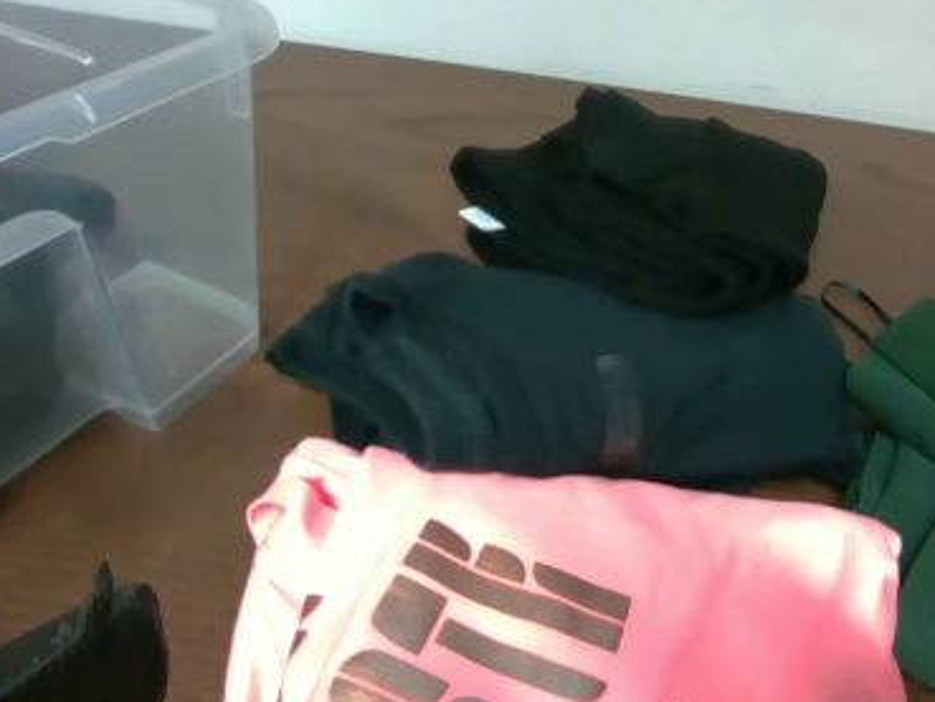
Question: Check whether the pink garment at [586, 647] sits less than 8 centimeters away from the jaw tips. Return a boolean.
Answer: false

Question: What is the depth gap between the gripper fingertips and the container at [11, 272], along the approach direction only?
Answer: 6.4 inches

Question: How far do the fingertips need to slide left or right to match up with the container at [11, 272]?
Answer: 6.8 inches left

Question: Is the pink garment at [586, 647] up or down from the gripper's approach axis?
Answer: down

